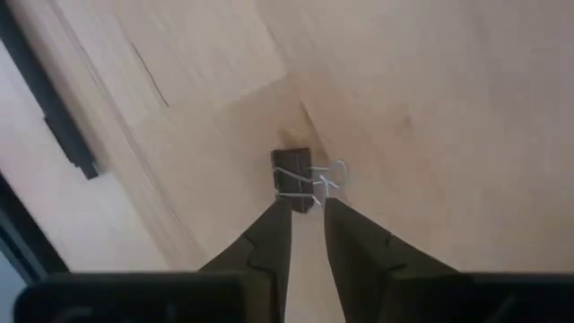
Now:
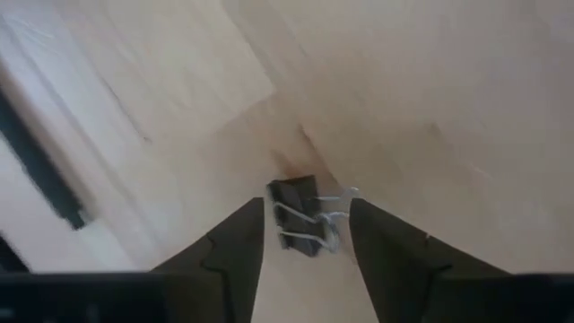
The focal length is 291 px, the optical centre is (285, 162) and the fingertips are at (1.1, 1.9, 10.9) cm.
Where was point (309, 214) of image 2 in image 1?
[305, 176]
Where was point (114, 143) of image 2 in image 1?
[134, 103]
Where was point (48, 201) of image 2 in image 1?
[61, 146]
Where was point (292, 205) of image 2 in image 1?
[291, 169]
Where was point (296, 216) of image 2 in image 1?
[293, 178]
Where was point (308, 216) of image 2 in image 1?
[303, 177]
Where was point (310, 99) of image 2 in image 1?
[314, 85]
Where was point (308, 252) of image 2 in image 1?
[300, 209]
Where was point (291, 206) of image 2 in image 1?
[289, 170]
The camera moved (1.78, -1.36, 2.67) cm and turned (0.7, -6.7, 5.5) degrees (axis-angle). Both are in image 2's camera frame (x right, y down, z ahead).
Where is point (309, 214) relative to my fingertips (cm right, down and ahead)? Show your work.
Same point in image 1: (305, 176)
Lens distortion: small
Without the rotation = (305, 176) rotated by (-0.7, 6.7, -5.5) degrees = (341, 176)
Shift in y = 176 − 214 = -38 px
Pixels from centre = 176 − 162 = 14 px
Depth = (focal length × move down − pixels from centre × move ahead) / shift = (291 × (-1.36) − 14 × 2.67) / (-38) = (-395.76 − 37.38) / (-38) = -433.14 / (-38) = 11.4 cm
Right of the camera = (x − centre x) × depth / focal length = (309 − 285) × 11.4 / 291 = 0.9 cm
Down from the camera = (y − centre y) × depth / focal length = (214 − 162) × 11.4 / 291 = 2.0 cm
From the fingertips = (right, down, depth) − fingertips = (0.9, 2.0, 11.4) − (1.1, 1.9, 10.9) = (-0.2, 0.1, 0.5) cm
Is that point where the fingertips would close? yes
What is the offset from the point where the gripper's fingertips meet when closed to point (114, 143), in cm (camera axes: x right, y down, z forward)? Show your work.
Same point in image 1: (134, 103)
Lens distortion: small
Without the rotation = (134, 103) rotated by (-0.7, 6.7, -5.5) degrees = (171, 122)
Shift in x = 171 − 114 = 57 px
Pixels from centre = 171 − 285 = -114 px
Depth = (focal length × move right − pixels from centre × move ahead) / shift = (291 × 1.78 − (-114) × 2.67) / 57 = (517.98 − (-304.38)) / 57 = 822.36 / 57 = 14.4 cm
Right of the camera = (x − centre x) × depth / focal length = (114 − 285) × 14.4 / 291 = -8.5 cm
Down from the camera = (y − centre y) × depth / focal length = (143 − 162) × 14.4 / 291 = -0.9 cm
From the fingertips = (right, down, depth) − fingertips = (-8.5, -0.9, 14.4) − (1.1, 1.9, 10.9) = (-9.6, -2.8, 3.5) cm
Is that point where the fingertips would close? no
